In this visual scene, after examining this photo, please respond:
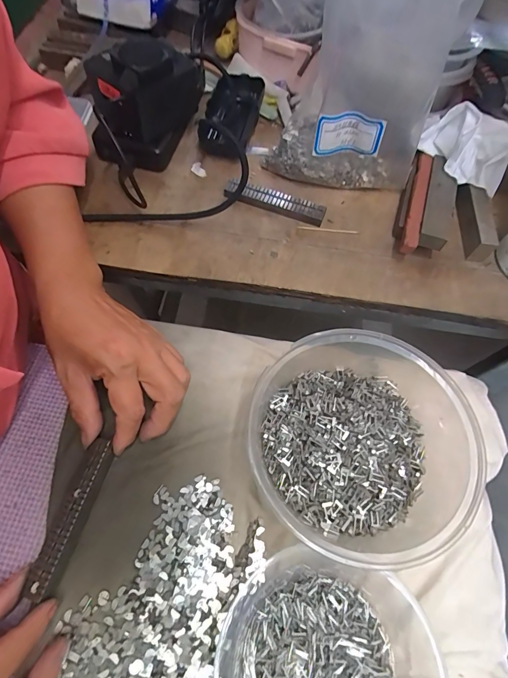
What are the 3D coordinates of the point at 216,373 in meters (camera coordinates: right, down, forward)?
(-0.032, 0.029, 0.304)

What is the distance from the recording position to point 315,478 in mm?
229

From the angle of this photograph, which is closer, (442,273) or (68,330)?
(68,330)

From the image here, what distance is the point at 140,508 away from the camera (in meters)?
0.26

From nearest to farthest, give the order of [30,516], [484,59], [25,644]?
[25,644]
[30,516]
[484,59]

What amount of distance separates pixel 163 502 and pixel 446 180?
0.37 m

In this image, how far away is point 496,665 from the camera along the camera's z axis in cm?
23.6

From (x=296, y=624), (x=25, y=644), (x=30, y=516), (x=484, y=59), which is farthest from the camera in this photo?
(x=484, y=59)

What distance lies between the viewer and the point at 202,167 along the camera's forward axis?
0.37 m

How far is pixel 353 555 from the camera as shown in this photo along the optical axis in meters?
0.19

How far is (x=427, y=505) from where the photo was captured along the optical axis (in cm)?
24.0

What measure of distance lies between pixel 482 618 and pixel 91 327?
330 millimetres

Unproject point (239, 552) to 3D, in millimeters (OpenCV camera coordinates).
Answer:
(-10, 146, 250)

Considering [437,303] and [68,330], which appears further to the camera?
[437,303]

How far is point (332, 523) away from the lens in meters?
0.23

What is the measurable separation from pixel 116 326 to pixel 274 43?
33.1 centimetres

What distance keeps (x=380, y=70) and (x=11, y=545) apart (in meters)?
0.47

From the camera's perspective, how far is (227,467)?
27.1 cm

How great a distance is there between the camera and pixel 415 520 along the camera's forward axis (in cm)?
23.7

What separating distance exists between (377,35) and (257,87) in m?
0.14

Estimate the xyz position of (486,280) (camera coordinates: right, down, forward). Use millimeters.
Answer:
(211, -53, 332)

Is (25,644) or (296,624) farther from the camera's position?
(296,624)

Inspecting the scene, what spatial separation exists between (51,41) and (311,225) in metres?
0.37
